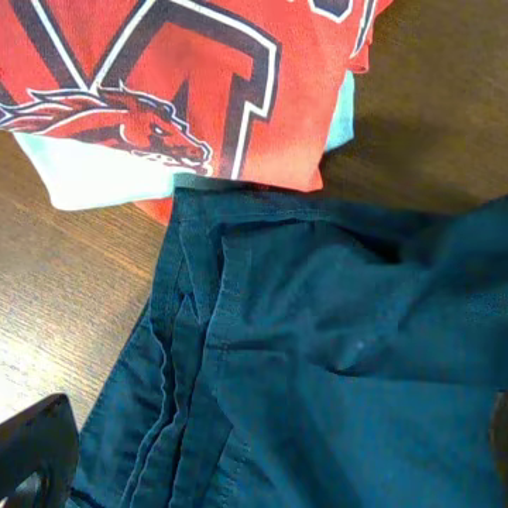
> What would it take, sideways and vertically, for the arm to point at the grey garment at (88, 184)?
10.1 cm left, then 0.2 cm up
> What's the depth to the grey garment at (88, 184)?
Approximately 23.4 cm
